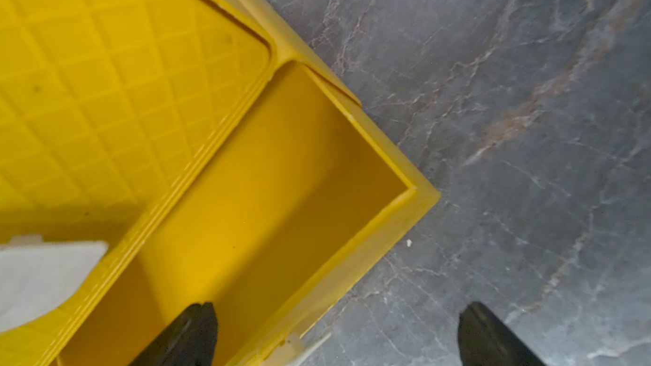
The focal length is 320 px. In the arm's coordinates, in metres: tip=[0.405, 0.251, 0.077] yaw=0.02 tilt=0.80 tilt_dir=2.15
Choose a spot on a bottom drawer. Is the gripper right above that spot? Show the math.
Bottom drawer: pixel (284, 175)
Where the gripper would land: (403, 278)
Offset right in the picture ~ -0.066 m
Offset up in the picture ~ 0.046 m
Picture right, in the arm's axes = (cos(yaw), sin(yaw)) = (cos(0.02), sin(0.02)) = (1.000, 0.020)
Picture up, in the arm's axes = (-sin(yaw), cos(yaw)) = (-0.020, 1.000)
Move = offset right * picture right + offset up * picture up = -0.066 * (1.000, 0.020) + 0.046 * (-0.020, 1.000) = (-0.067, 0.045) m
Goal = tip + move = (0.405, 0.251) + (-0.067, 0.045) = (0.338, 0.296) m
Distance to move = sqrt((-0.067)**2 + 0.045**2) = 0.081 m
Lined up (within 0.02 m)? 0.081 >= 0.02, so no
